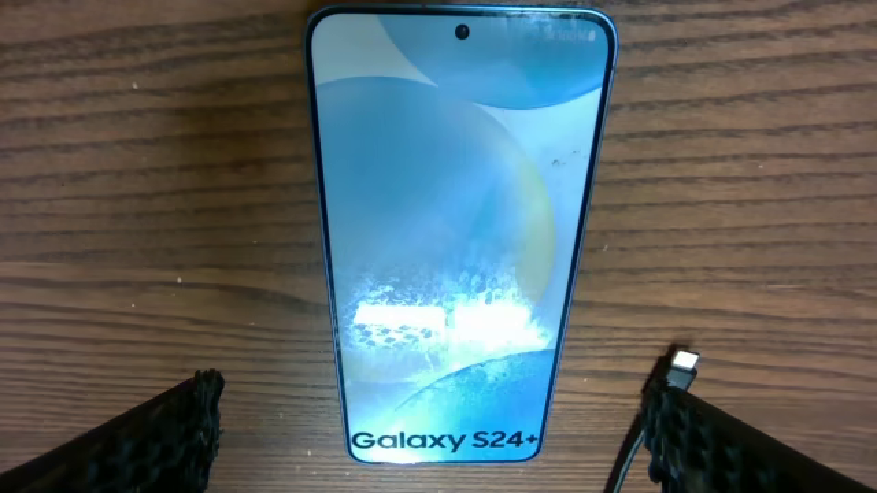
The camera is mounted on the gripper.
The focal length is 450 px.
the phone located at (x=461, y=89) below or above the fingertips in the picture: above
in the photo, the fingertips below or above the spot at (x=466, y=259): below
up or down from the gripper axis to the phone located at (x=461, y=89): up
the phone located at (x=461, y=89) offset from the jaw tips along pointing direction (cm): 4.6
